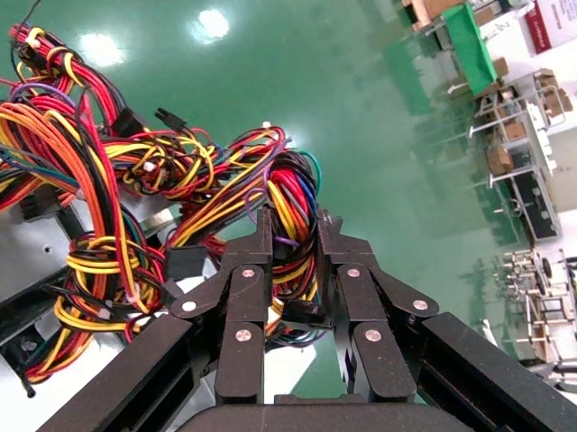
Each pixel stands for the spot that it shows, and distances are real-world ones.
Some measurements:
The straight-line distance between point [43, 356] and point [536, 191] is 5178 mm.
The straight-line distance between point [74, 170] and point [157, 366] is 104 mm.
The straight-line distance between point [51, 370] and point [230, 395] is 150 mm.
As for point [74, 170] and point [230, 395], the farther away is point [74, 170].
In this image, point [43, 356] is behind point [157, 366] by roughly 98 mm.
